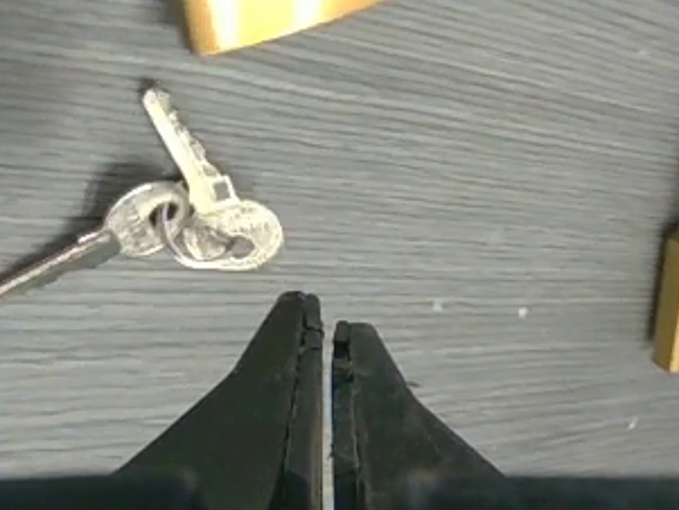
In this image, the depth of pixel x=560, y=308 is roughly 28.8 cm.
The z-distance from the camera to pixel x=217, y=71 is 18.7 cm.
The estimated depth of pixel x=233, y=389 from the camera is 10.8 cm.
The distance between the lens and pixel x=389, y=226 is 23.2 cm.
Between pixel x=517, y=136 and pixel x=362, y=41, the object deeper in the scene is pixel x=517, y=136.
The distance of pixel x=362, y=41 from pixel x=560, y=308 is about 12.1 cm.
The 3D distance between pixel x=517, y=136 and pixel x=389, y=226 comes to 4.1 cm.
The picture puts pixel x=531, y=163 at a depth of 25.0 cm.
